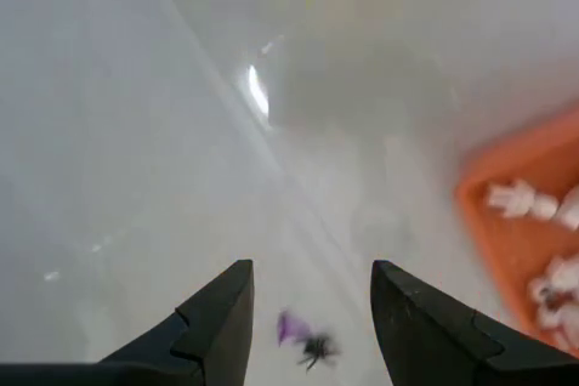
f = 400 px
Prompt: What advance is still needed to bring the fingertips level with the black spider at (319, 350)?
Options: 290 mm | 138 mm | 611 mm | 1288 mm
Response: 138 mm

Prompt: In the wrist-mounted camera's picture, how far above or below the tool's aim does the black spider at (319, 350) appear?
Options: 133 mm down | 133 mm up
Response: 133 mm down

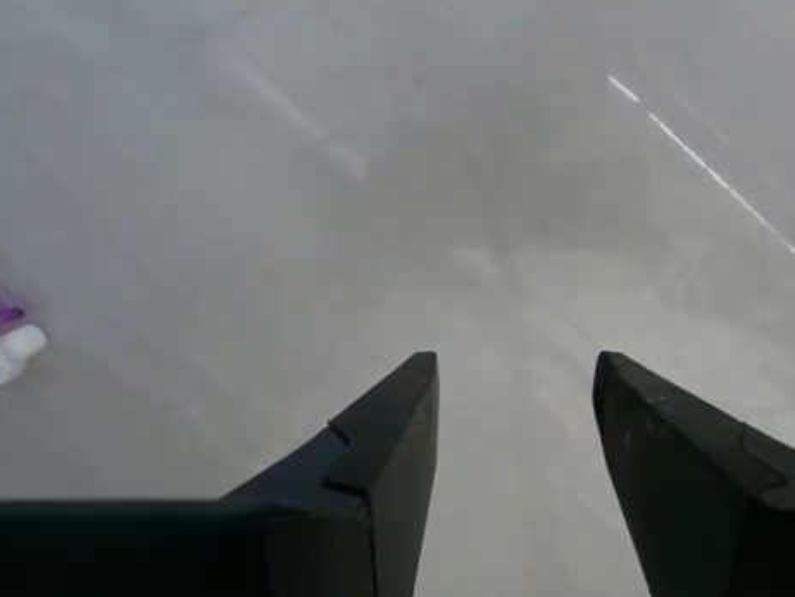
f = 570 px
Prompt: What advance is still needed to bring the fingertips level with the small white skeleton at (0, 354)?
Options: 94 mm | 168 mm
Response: 94 mm

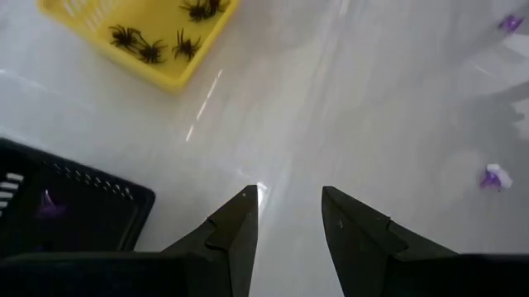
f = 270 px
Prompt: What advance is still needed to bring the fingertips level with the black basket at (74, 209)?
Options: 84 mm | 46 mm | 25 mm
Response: 84 mm

